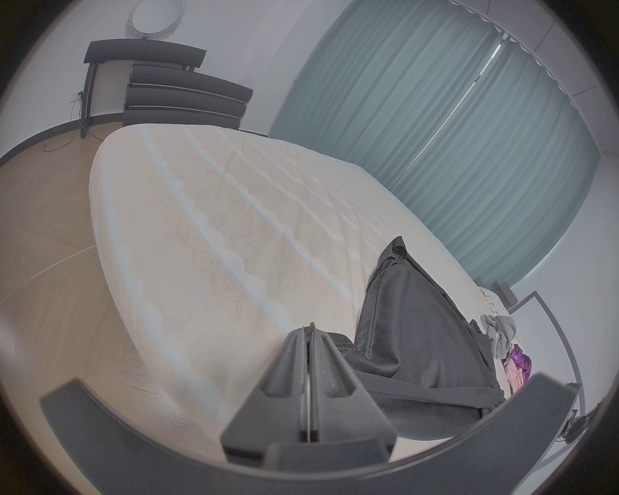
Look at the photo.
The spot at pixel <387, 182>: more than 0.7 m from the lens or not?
yes

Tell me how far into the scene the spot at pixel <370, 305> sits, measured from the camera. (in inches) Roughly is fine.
7

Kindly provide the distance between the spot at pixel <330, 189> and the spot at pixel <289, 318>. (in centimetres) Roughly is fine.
33

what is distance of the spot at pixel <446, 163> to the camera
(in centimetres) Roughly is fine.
111

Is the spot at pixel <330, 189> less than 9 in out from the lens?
no

